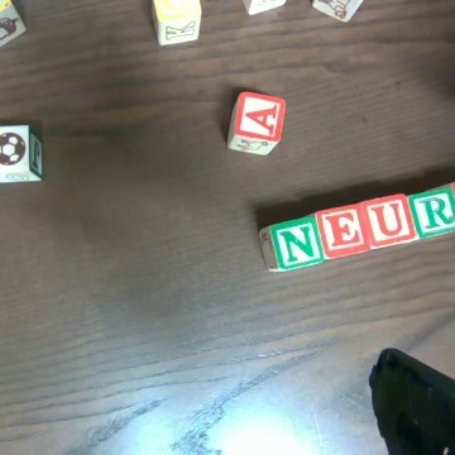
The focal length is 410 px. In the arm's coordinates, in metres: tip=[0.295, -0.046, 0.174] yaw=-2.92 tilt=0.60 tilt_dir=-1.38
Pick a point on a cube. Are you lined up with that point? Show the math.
Cube: pixel (257, 123)
Spot straight below the gripper: (161, 317)
Offset right in the image ≈ 0.059 m
Offset up in the image ≈ 0.123 m
Image right, in the arm's axes = (cos(yaw), sin(yaw)) = (cos(-2.92), sin(-2.92)) = (-0.976, -0.220)
Image up, in the arm's axes = (-sin(yaw), cos(yaw)) = (0.220, -0.976)
Move = offset right * image right + offset up * image up = 0.059 * (-0.976, -0.220) + 0.123 * (0.220, -0.976) = (-0.031, -0.133) m
New position = tip + move = (0.295, -0.046) + (-0.031, -0.133) = (0.264, -0.179) m
Distance to move = sqrt((-0.031)^2 + (-0.133)^2) = 0.137 m
Lined up (within 0.02 m)? 0.137 >= 0.02, so no
